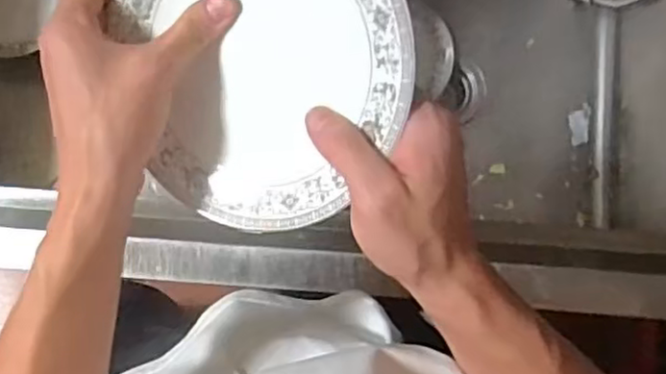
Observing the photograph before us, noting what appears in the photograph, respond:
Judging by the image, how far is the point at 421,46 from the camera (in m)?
0.97

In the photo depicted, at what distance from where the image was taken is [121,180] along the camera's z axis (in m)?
0.34

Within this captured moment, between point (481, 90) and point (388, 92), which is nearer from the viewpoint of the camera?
point (388, 92)

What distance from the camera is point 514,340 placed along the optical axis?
36.8 centimetres

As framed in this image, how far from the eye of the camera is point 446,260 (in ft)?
1.15

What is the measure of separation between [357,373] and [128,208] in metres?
0.15

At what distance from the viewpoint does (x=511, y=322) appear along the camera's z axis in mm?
367

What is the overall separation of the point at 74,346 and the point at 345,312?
0.25 m

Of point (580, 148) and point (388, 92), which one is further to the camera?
point (580, 148)

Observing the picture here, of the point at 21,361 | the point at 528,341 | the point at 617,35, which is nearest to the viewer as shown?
the point at 21,361

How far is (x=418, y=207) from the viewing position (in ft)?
1.08

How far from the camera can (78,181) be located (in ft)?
1.10

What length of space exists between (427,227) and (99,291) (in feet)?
0.59

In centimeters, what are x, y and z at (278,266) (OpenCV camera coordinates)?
(-5.6, 7.8, 65.1)

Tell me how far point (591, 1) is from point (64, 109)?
2.812ft

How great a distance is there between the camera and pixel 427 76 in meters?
0.98

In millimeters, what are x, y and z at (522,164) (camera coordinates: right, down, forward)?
(252, -28, 995)

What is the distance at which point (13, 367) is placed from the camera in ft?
1.11

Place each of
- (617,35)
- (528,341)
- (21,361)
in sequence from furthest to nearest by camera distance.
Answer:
(617,35)
(528,341)
(21,361)

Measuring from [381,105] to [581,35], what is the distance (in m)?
0.78

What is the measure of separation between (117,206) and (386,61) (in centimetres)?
15.5

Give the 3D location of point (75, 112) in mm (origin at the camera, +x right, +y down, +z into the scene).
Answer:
(-133, -39, 332)
